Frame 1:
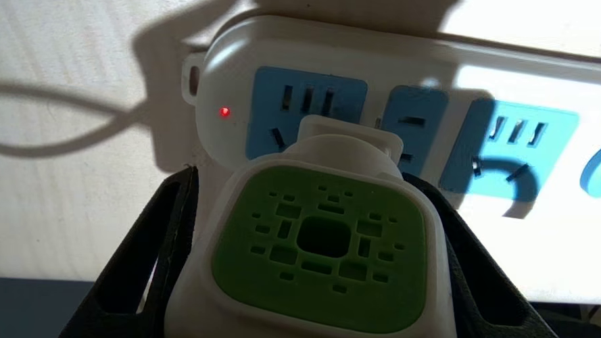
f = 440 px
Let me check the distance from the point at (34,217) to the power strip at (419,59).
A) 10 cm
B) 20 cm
B
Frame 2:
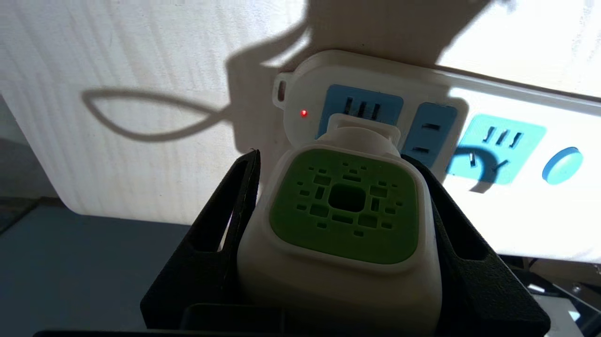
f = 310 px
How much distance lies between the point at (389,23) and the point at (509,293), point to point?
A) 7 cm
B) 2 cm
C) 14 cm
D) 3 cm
C
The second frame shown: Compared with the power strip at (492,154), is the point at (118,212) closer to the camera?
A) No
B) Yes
A
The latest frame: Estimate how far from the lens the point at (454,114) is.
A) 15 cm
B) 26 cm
A
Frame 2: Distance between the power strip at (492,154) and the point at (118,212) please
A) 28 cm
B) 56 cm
A
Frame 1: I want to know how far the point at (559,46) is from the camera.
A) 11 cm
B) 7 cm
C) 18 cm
C
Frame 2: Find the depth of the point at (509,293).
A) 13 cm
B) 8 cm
B
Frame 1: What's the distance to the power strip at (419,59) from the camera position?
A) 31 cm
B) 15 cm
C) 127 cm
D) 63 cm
B
